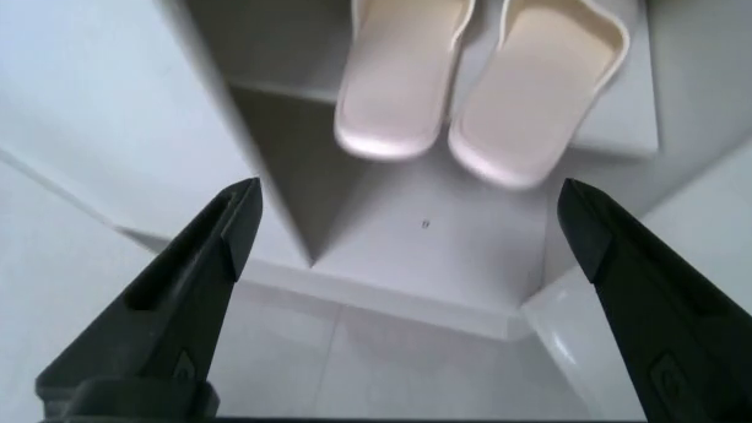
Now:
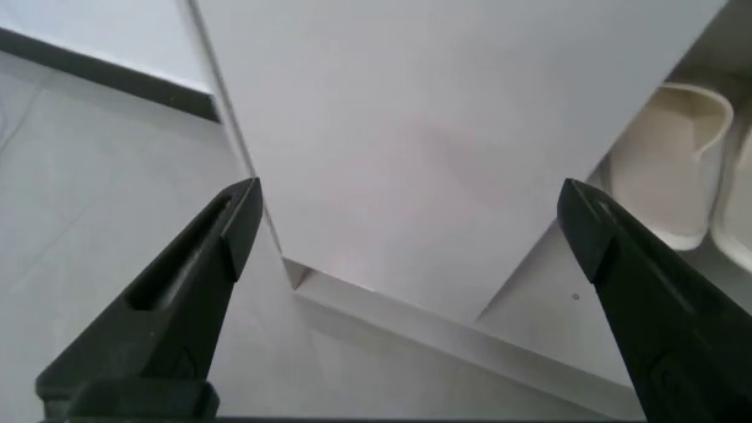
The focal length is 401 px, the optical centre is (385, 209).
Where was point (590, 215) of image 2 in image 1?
on the gripper
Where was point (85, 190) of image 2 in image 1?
out of view
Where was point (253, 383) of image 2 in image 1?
hidden
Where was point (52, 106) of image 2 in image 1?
out of view
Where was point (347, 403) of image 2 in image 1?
[229, 361]
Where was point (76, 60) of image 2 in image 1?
out of view
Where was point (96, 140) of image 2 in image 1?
out of view
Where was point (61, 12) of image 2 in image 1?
out of view
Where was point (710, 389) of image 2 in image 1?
on the gripper
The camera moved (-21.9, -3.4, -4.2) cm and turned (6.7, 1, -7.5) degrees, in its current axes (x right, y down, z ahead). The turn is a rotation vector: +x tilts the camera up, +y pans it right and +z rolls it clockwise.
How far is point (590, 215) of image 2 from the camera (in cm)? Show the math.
In image 1: it moves with the camera, so can't triangulate
Depth by eye ~ 11.1 cm
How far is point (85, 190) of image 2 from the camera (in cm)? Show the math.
In image 1: out of view, so can't triangulate
Depth by eye ~ 75.8 cm
